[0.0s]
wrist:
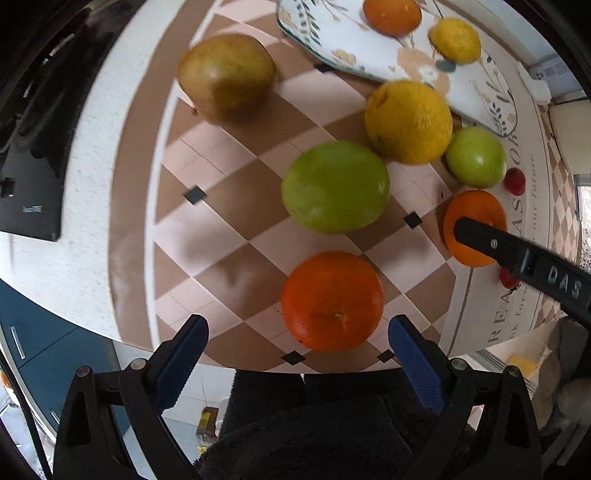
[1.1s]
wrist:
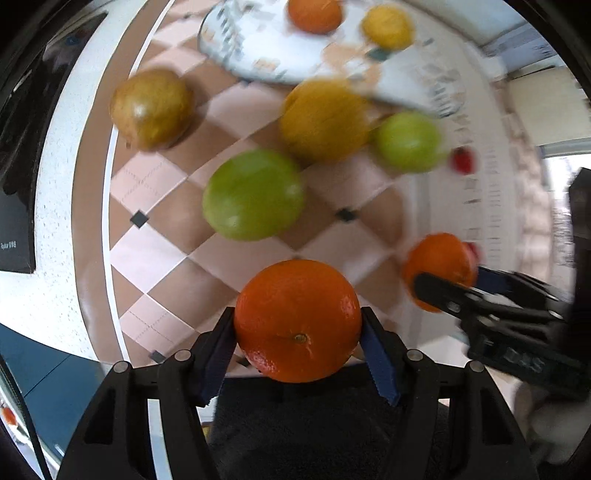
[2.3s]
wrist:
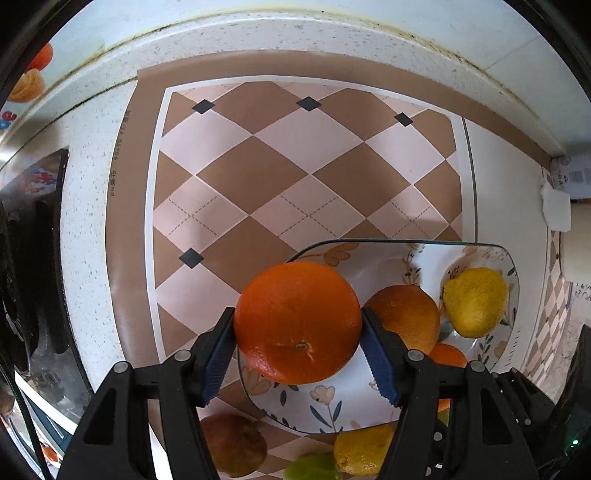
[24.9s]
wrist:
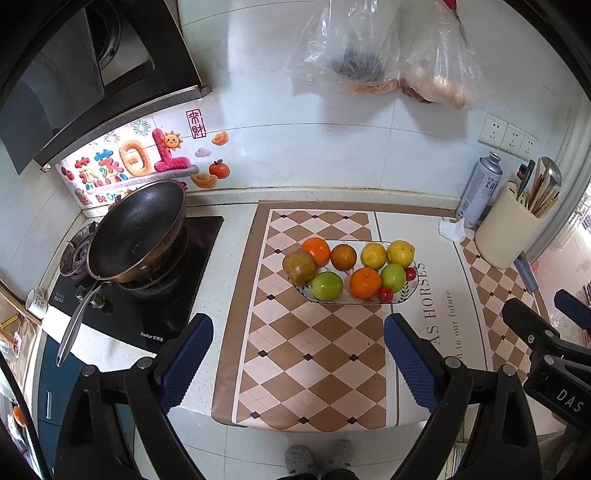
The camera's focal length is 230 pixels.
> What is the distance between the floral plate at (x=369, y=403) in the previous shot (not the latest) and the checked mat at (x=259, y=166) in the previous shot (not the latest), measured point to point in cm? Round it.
roughly 21 centimetres
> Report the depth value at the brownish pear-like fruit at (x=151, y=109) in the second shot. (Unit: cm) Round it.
roughly 10 centimetres
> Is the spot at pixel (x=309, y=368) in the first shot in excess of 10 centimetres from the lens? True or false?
true
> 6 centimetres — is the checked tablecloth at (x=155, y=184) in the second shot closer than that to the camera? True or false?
false
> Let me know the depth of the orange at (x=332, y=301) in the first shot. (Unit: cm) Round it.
roughly 12 centimetres
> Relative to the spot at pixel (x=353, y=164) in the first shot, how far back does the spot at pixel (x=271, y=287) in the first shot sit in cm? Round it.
roughly 5 centimetres
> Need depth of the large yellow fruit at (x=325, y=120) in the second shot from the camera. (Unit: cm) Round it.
roughly 11 centimetres
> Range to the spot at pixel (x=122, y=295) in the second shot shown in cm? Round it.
roughly 15 centimetres
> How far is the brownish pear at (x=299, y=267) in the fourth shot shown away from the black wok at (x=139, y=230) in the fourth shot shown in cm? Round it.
roughly 46 centimetres
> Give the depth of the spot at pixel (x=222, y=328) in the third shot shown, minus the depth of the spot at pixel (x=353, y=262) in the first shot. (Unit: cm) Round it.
-3 centimetres
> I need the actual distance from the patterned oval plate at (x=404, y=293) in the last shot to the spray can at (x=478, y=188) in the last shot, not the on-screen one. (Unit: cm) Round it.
roughly 38 centimetres
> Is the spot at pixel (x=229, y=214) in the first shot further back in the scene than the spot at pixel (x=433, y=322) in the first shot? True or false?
false
